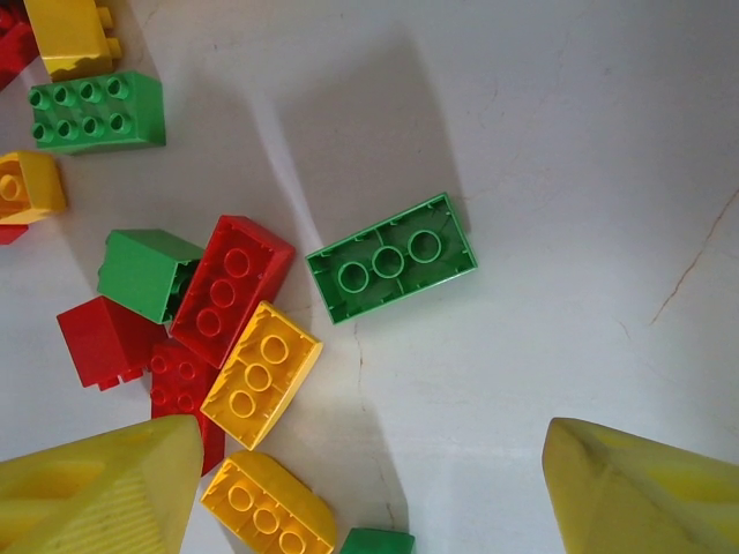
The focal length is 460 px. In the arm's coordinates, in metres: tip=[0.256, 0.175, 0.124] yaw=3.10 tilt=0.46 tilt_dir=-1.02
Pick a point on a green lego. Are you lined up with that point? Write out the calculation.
Green lego: pixel (393, 256)
Where the gripper would land: (439, 332)
Offset right in the image ~ -0.017 m
Offset up in the image ~ 0.033 m
Image right, in the arm's axes = (cos(yaw), sin(yaw)) = (cos(3.10), sin(3.10)) = (-0.999, 0.042)
Image up, in the arm's axes = (-sin(yaw), cos(yaw)) = (-0.042, -0.999)
Move = offset right * image right + offset up * image up = -0.017 * (-0.999, 0.042) + 0.033 * (-0.042, -0.999) = (0.016, -0.034) m
Target = tip + move = (0.256, 0.175) + (0.016, -0.034) = (0.272, 0.141) m
Length of the move = sqrt(0.016**2 + (-0.034)**2) = 0.038 m
Lined up (within 0.02 m)? 0.038 >= 0.02, so no
